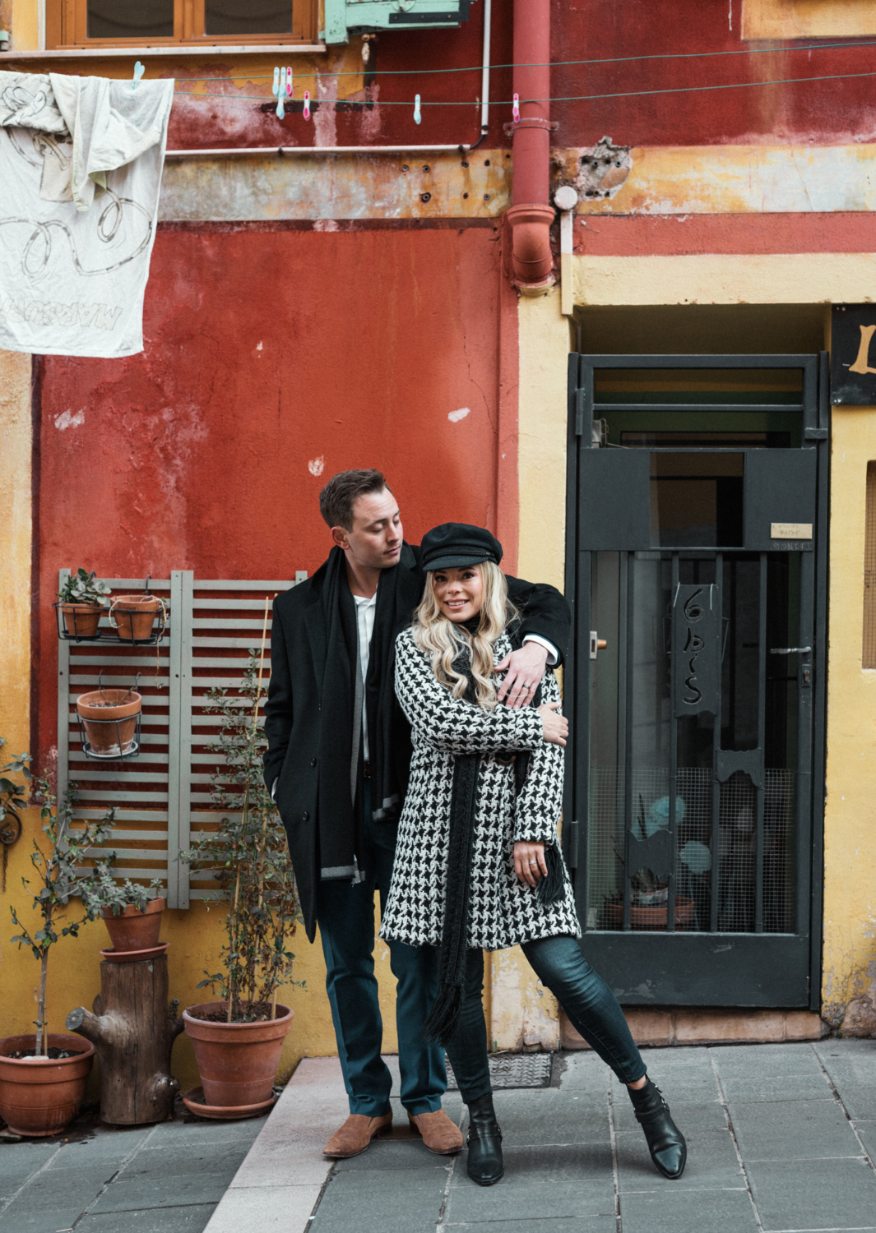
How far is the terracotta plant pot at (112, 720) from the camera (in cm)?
474.6
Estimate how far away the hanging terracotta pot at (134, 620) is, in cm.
473.0
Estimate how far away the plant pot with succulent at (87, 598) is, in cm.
475.4
